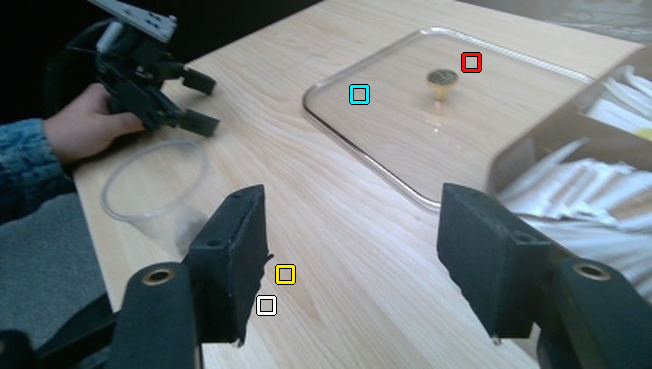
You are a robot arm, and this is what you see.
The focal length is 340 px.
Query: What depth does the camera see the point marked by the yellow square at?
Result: 10.3 inches.
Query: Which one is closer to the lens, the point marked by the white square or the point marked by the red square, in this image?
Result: The point marked by the white square.
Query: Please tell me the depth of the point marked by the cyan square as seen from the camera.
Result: 15.9 inches.
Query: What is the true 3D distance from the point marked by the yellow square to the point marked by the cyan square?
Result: 9.5 inches.
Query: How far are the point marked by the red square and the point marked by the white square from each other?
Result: 14.5 inches.
